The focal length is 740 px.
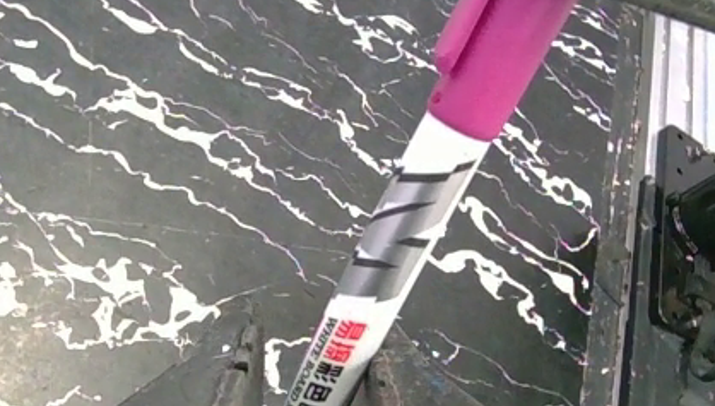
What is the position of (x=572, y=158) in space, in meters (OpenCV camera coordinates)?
(0.159, -0.033, 0.559)

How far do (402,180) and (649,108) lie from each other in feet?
1.938

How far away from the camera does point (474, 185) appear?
495mm

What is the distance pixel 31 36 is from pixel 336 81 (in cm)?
18.4

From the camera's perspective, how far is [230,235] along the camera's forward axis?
0.385 meters

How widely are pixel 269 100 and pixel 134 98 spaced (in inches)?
3.24

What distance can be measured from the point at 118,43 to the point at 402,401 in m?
0.365

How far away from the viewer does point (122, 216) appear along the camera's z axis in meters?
0.361

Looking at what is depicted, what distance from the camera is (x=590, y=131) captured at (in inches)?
23.16

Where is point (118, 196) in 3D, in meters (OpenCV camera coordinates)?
(-0.119, -0.003, 0.365)

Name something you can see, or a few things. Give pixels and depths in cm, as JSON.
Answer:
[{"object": "white pen", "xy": [389, 235], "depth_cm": 10.8}]

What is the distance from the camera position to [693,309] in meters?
0.529

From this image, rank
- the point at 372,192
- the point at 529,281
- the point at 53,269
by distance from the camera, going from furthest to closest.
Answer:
the point at 529,281, the point at 372,192, the point at 53,269

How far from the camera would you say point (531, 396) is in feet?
1.420

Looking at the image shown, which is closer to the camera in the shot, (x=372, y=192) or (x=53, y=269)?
(x=53, y=269)

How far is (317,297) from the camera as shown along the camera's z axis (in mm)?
394

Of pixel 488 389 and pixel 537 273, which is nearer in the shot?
pixel 488 389

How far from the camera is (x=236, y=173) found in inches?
15.99
